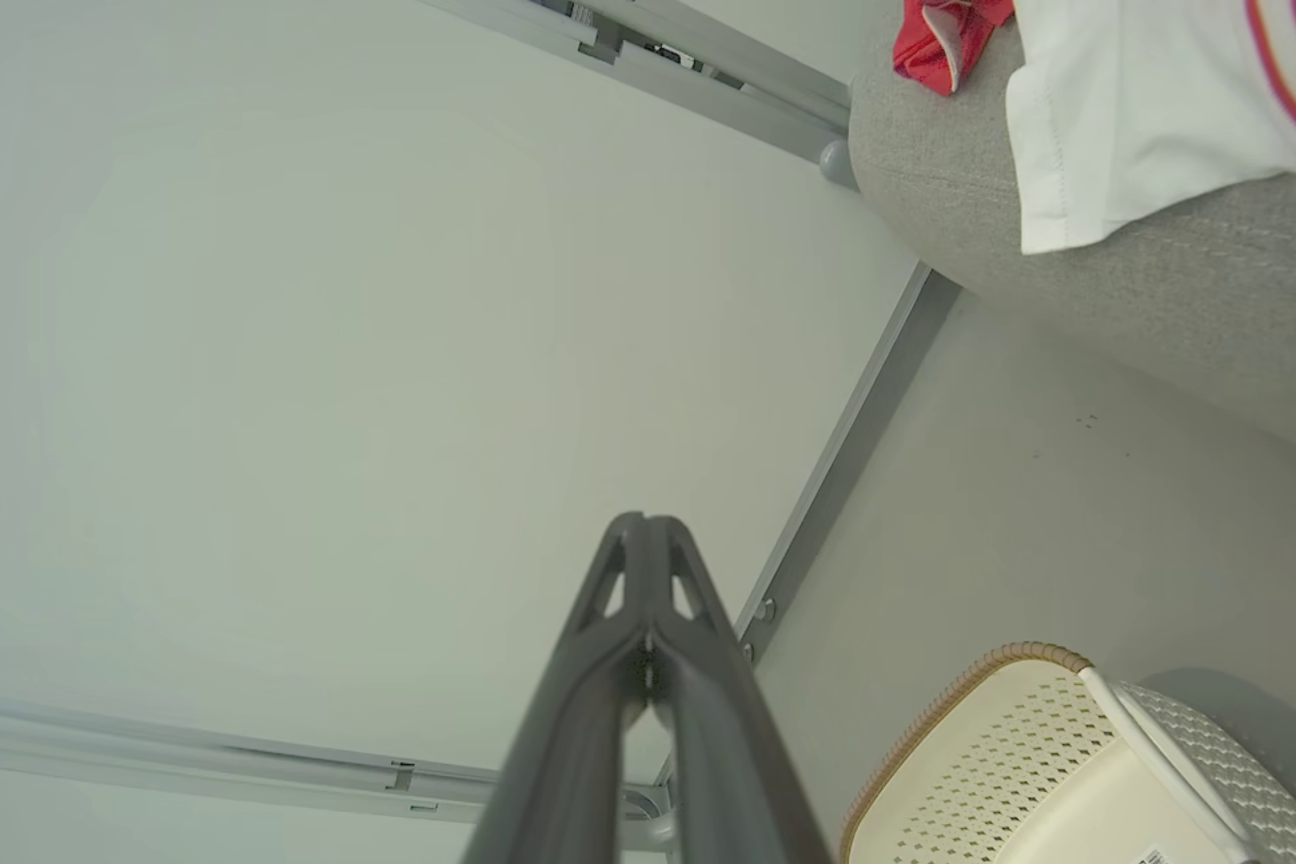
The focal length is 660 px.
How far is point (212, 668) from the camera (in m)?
0.918
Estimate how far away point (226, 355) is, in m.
0.712
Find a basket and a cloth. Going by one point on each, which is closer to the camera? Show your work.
Basket: at (1073, 832), depth: about 49.5 cm
Cloth: at (1180, 98), depth: about 18.2 cm
Comparison: 18.2 < 49.5
Closer to the camera: cloth
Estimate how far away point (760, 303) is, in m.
0.730
